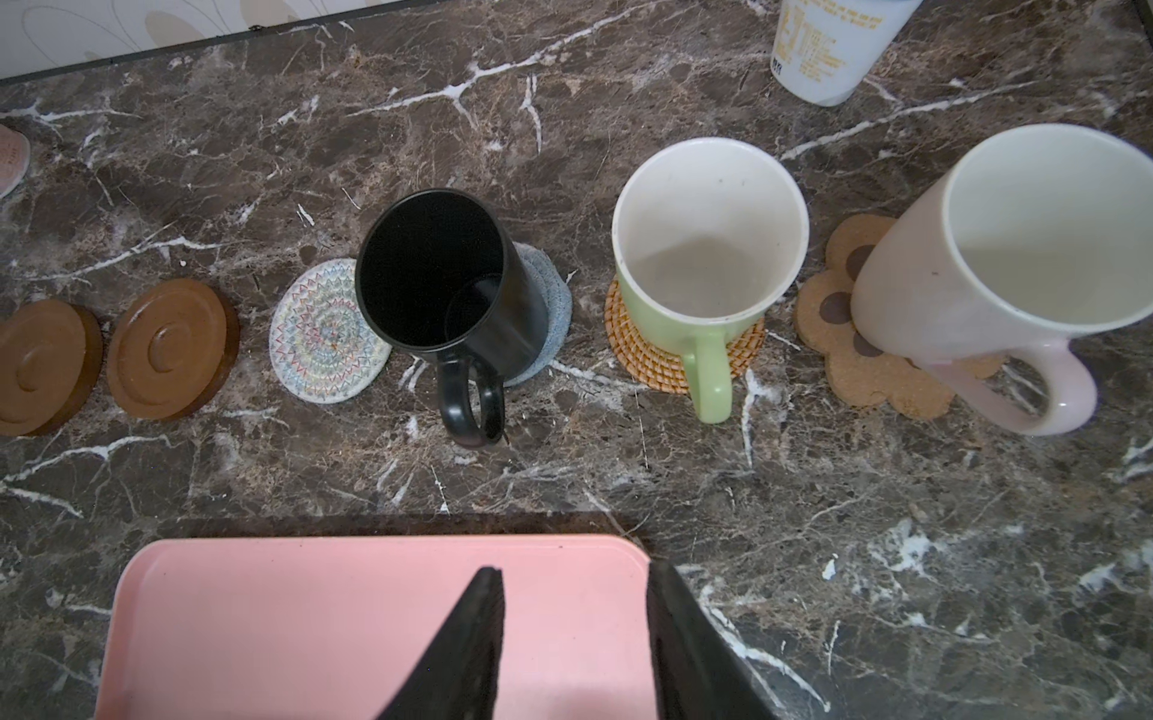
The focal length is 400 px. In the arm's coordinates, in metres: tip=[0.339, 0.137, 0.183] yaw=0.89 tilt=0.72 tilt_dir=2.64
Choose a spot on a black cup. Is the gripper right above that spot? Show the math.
Black cup: at (437, 281)
Spot straight below the gripper: (618, 511)
Error right in the picture ≈ -0.114 m
Error up in the picture ≈ 0.138 m
Picture right, in the arm's axes = (cos(yaw), sin(yaw)) = (cos(0.89), sin(0.89)) = (0.629, 0.777)
Picture up, in the arm's axes = (-sin(yaw), cos(yaw)) = (-0.777, 0.629)
Move = error right × picture right + error up × picture up = -0.114 × (0.629, 0.777) + 0.138 × (-0.777, 0.629) = (-0.179, -0.002) m
New position = tip + move = (0.339, 0.137) + (-0.179, -0.002) = (0.160, 0.135) m
Distance to move = √((-0.179)² + (-0.002)²) = 0.179 m
Lined up (within 0.02 m)? 0.179 ≥ 0.02, so no
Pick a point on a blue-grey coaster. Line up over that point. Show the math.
Blue-grey coaster: at (559, 303)
Spot straight below the gripper: (618, 511)
Error right in the picture ≈ -0.039 m
Error up in the picture ≈ 0.132 m
Picture right, in the arm's axes = (cos(yaw), sin(yaw)) = (cos(0.89), sin(0.89)) = (0.629, 0.777)
Picture up, in the arm's axes = (-sin(yaw), cos(yaw)) = (-0.777, 0.629)
Move = error right × picture right + error up × picture up = -0.039 × (0.629, 0.777) + 0.132 × (-0.777, 0.629) = (-0.127, 0.053) m
New position = tip + move = (0.339, 0.137) + (-0.127, 0.053) = (0.212, 0.190) m
Distance to move = √((-0.127)² + 0.053²) = 0.138 m
Lined up already (within 0.02 m)? 0.138 ≥ 0.02, so no
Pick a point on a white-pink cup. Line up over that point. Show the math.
White-pink cup: at (998, 249)
Spot straight below the gripper: (618, 511)
Error right in the picture ≈ 0.201 m
Error up in the picture ≈ 0.128 m
Picture right, in the arm's axes = (cos(yaw), sin(yaw)) = (cos(0.89), sin(0.89)) = (0.629, 0.777)
Picture up, in the arm's axes = (-sin(yaw), cos(yaw)) = (-0.777, 0.629)
Move = error right × picture right + error up × picture up = 0.201 × (0.629, 0.777) + 0.128 × (-0.777, 0.629) = (0.027, 0.237) m
New position = tip + move = (0.339, 0.137) + (0.027, 0.237) = (0.366, 0.374) m
Distance to move = √(0.027² + 0.237²) = 0.239 m
Lined up already (within 0.02 m)? 0.239 ≥ 0.02, so no
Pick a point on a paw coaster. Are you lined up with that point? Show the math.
Paw coaster: at (829, 324)
Spot straight below the gripper: (618, 511)
Error right in the picture ≈ 0.138 m
Error up in the picture ≈ 0.109 m
Picture right, in the arm's axes = (cos(yaw), sin(yaw)) = (cos(0.89), sin(0.89)) = (0.629, 0.777)
Picture up, in the arm's axes = (-sin(yaw), cos(yaw)) = (-0.777, 0.629)
Move = error right × picture right + error up × picture up = 0.138 × (0.629, 0.777) + 0.109 × (-0.777, 0.629) = (0.002, 0.176) m
New position = tip + move = (0.339, 0.137) + (0.002, 0.176) = (0.341, 0.313) m
Distance to move = √(0.002² + 0.176²) = 0.176 m
Lined up (within 0.02 m)? 0.176 ≥ 0.02, so no
